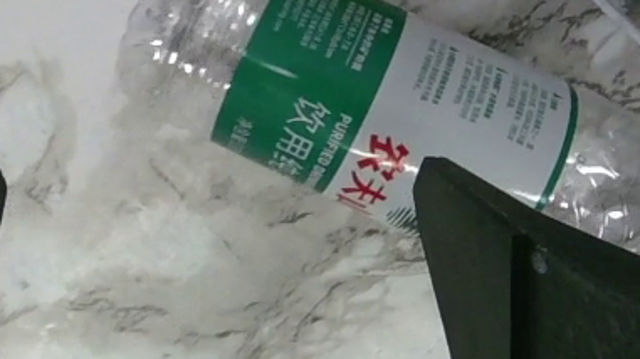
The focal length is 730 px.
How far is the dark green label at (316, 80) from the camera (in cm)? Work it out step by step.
Actual size: about 3.6 cm
Edge pixels: (248, 47), (369, 105)
Size in pixels = sqrt((369 - 248)^2 + (105 - 47)^2) = 134 px
Distance = focal length * actual size / size in pixels = 730 * 3.6 / 134 = 19.6 cm
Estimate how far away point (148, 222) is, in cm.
28.1
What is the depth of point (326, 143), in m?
0.20
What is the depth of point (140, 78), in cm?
27.2
